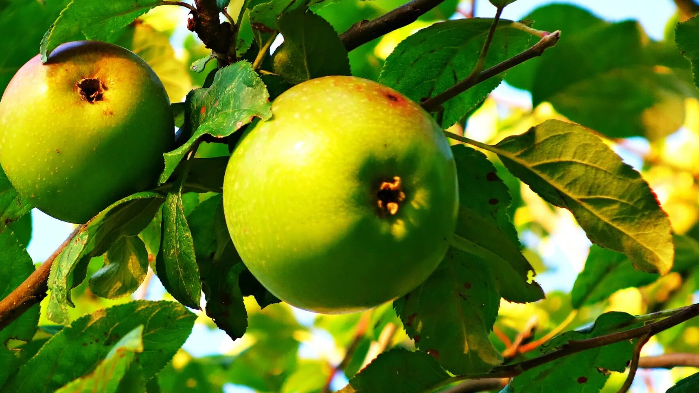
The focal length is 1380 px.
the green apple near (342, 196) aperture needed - 63 millimeters
